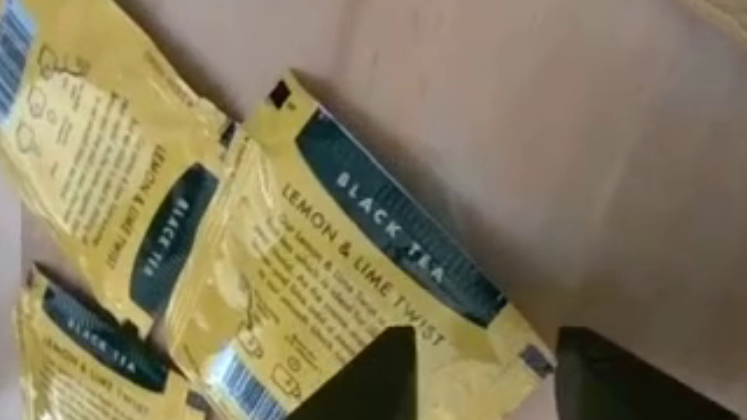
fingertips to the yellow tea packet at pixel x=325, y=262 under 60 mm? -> Yes
